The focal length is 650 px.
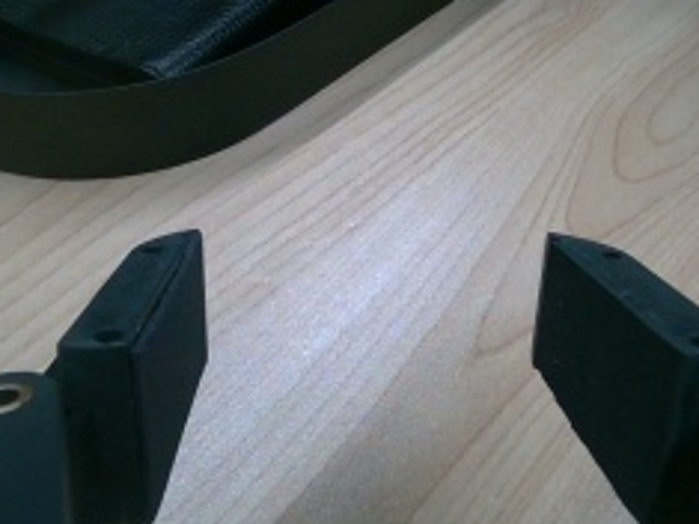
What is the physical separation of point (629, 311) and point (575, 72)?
16.5cm

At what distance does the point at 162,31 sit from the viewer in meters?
0.19

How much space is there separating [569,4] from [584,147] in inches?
3.32

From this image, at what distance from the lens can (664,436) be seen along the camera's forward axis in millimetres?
74

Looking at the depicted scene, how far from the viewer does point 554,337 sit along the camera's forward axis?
99mm

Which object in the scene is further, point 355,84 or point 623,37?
point 623,37

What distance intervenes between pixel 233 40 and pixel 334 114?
4.0 centimetres

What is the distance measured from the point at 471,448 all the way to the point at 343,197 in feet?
0.25

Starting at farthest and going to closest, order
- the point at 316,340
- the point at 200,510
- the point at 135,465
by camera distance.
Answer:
the point at 316,340
the point at 200,510
the point at 135,465

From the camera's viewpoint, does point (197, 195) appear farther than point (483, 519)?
Yes

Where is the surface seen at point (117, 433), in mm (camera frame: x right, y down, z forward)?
(-25, 19, 69)

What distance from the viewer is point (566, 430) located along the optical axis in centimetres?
14.1

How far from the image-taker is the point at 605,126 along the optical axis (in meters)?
0.20

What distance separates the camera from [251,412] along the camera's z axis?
140 millimetres

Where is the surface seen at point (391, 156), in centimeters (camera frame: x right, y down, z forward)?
(1.2, -3.2, 19.3)

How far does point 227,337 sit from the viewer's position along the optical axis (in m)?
0.15

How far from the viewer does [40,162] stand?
177 mm
